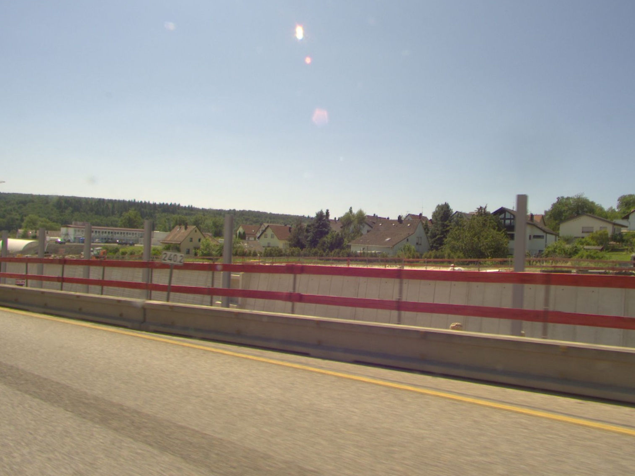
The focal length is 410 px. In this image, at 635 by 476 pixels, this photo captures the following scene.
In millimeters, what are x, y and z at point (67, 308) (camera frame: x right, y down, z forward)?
(-5416, 1466, 9346)

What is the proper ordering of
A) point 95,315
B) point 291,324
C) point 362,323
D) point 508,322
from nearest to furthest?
point 95,315 < point 508,322 < point 362,323 < point 291,324

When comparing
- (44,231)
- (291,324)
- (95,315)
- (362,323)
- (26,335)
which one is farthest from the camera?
(291,324)

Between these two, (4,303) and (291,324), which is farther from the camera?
(291,324)

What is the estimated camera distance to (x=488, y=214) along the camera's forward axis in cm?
7146

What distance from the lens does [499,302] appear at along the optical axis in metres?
29.7

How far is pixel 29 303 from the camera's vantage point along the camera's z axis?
10281 millimetres

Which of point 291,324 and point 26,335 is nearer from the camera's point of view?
point 26,335

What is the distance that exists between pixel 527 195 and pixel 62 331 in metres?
9.94

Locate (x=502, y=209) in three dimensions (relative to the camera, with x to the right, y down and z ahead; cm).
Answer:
(3610, -537, 7757)

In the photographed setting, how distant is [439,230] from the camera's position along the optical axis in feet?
254

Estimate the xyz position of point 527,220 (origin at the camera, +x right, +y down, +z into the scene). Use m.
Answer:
(4.93, -0.40, 9.32)

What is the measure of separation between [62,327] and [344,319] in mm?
30123

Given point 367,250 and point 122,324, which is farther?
point 367,250

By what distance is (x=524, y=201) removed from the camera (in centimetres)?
937

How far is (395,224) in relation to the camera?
7749cm

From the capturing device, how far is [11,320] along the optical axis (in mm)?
8748

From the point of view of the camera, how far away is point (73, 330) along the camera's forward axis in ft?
25.2

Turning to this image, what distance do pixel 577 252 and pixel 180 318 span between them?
62147mm

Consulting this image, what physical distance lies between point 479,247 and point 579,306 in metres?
33.1

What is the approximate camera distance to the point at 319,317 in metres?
38.3

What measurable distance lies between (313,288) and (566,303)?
841 inches

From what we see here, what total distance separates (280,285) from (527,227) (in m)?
33.9
